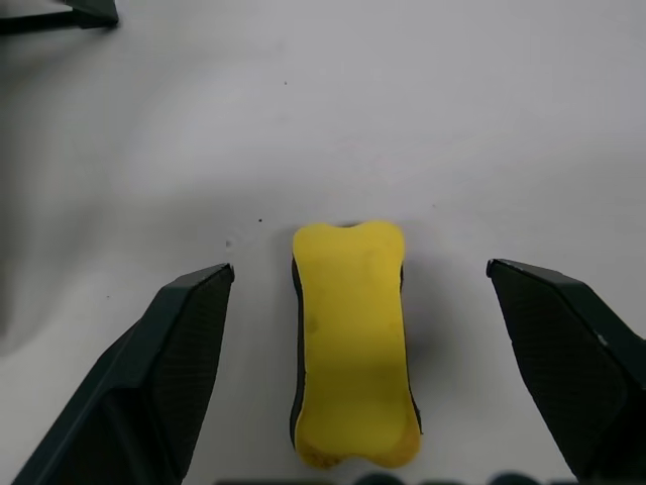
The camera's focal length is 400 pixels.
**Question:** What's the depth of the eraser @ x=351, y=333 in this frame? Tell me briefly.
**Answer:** 114 millimeters or so.

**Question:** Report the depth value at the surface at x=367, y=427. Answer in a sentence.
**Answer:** The camera is 104 millimeters from the surface at x=367, y=427.

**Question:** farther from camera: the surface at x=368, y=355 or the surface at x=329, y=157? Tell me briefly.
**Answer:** Farther: the surface at x=329, y=157

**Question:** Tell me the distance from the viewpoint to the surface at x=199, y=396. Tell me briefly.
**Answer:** 78 millimeters.

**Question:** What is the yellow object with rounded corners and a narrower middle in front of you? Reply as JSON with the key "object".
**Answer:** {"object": "whiteboard eraser"}

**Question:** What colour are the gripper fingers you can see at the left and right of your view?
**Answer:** Black

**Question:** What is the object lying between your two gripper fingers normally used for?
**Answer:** It is normally used for wiping marks off a whiteboard.

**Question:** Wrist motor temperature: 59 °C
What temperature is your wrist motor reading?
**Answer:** 59 °C

